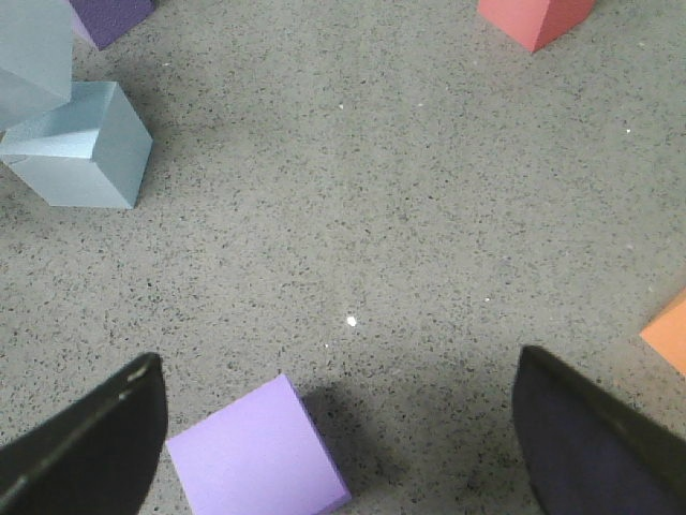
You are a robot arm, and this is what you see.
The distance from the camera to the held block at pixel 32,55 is 274 millimetres.
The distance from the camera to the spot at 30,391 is 315 millimetres.
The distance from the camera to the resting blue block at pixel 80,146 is 317 millimetres.
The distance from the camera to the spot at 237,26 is 443 millimetres.
